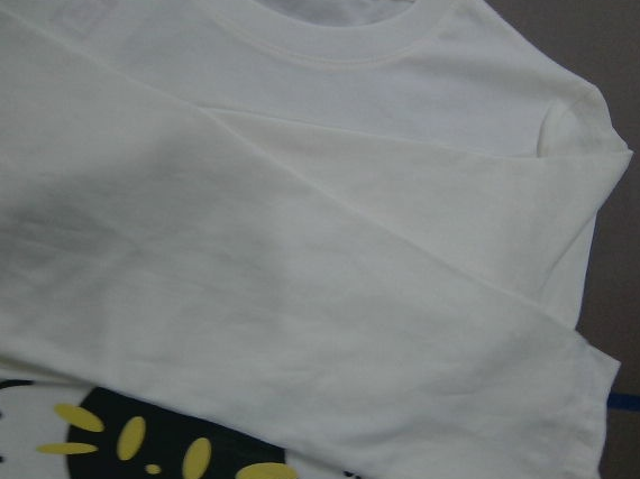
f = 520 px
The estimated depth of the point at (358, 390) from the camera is 10.5 in.
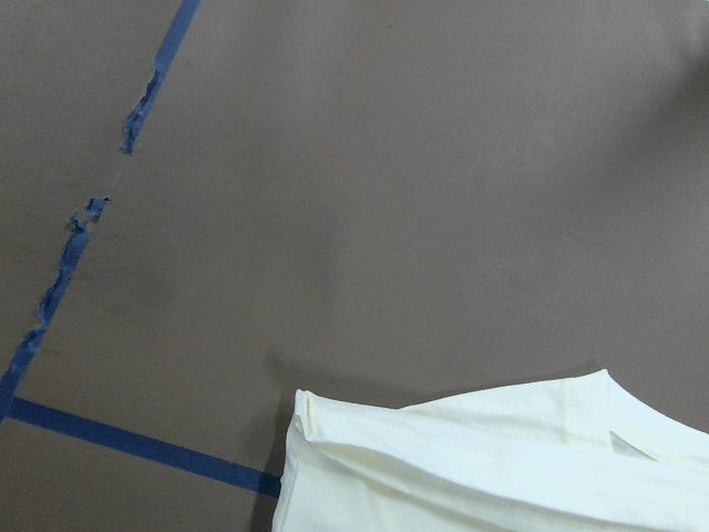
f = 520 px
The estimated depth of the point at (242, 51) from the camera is 12.4 in.
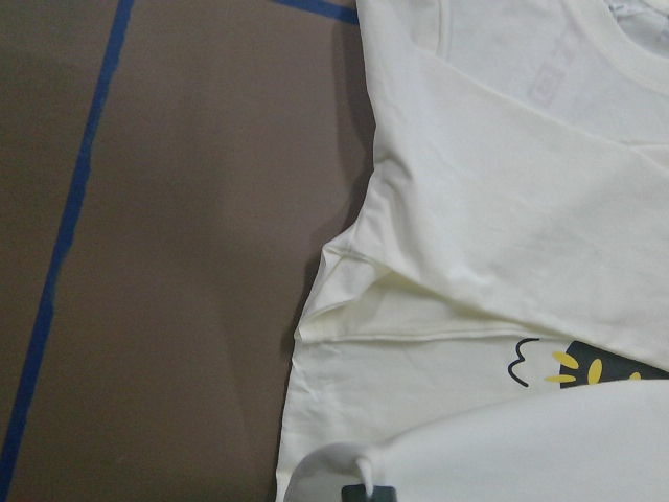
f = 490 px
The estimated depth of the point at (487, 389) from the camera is 13.0 in.
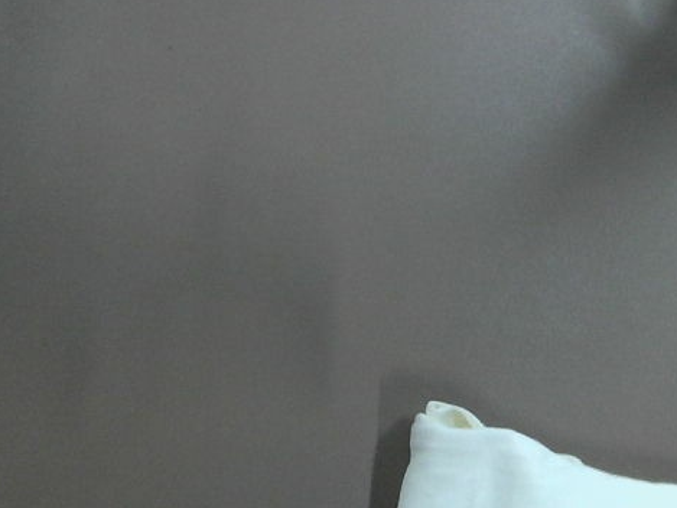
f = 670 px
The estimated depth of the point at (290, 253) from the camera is 10.6 in.
